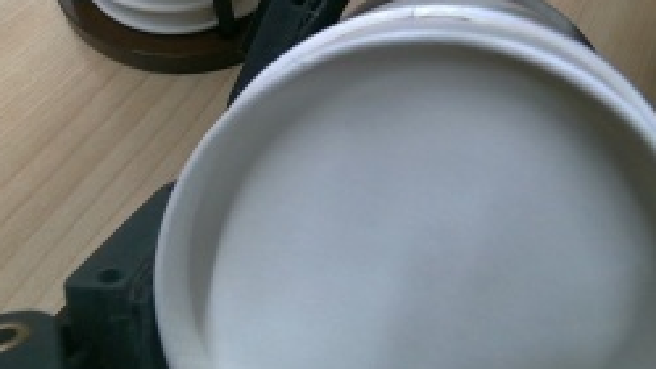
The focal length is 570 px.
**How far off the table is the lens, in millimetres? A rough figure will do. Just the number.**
190

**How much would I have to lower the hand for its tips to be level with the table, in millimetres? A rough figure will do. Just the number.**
89

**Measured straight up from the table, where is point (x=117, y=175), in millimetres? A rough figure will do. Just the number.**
0

